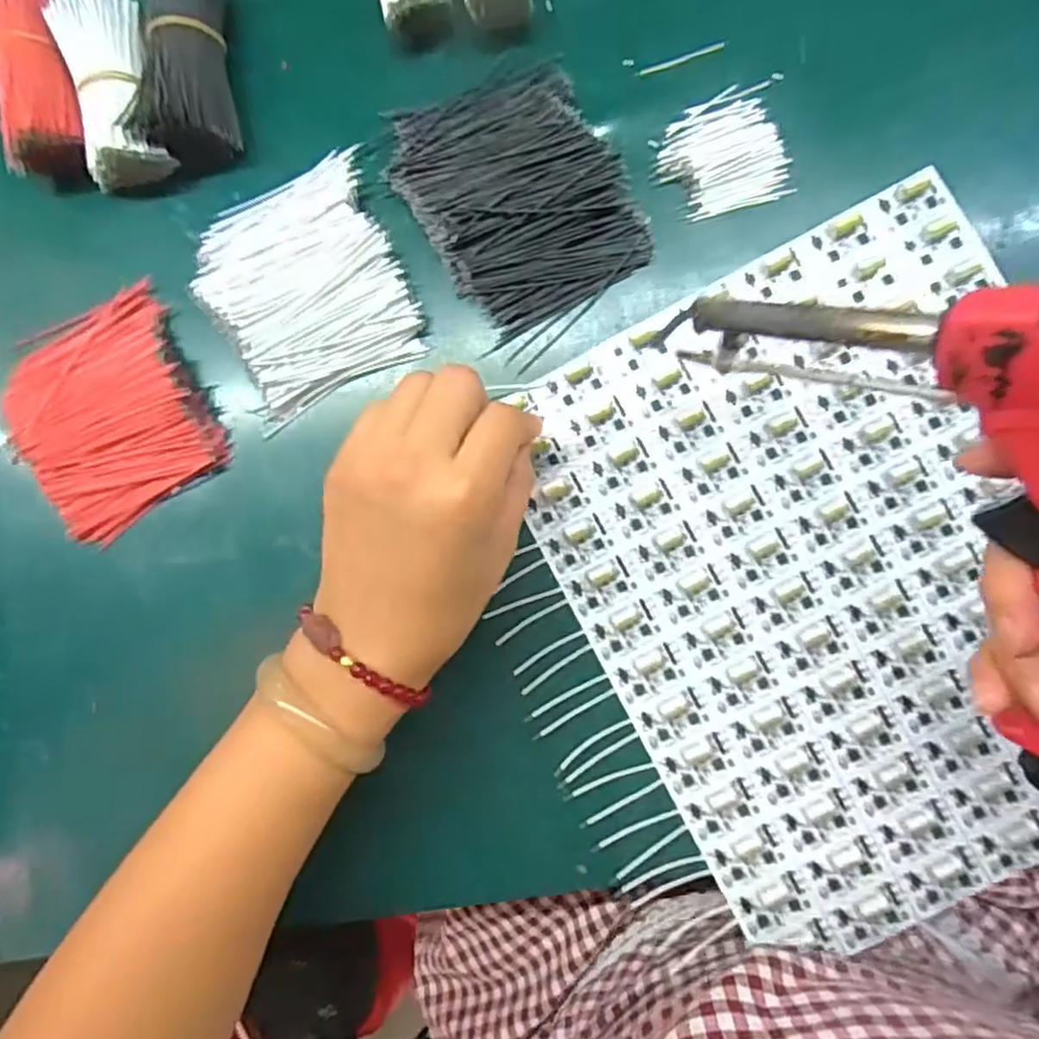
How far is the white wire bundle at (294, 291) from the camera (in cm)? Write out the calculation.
Opposite edges: (262, 194), (356, 380)
Actual size: about 10.0 cm
Apparent size = sqrt((356 - 262)^2 + (380 - 194)^2) = 208 px
Focal length: about 690 px
Distance = focal length * actual size / apparent size = 690 * 10.0 / 208 = 33.2 cm
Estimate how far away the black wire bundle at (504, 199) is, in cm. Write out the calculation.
Opposite edges: (392, 115), (538, 359)
Actual size: about 13.6 cm
Apparent size = sqrt((538 - 392)^2 + (359 - 115)^2) = 284 px
Distance = focal length * actual size / apparent size = 690 * 13.6 / 284 = 33.0 cm
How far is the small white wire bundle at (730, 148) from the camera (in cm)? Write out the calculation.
Opposite edges: (653, 173), (784, 139)
Actual size: about 6.4 cm
Apparent size = sqrt((784 - 653)^2 + (173 - 139)^2) = 135 px
Distance = focal length * actual size / apparent size = 690 * 6.4 / 135 = 32.7 cm
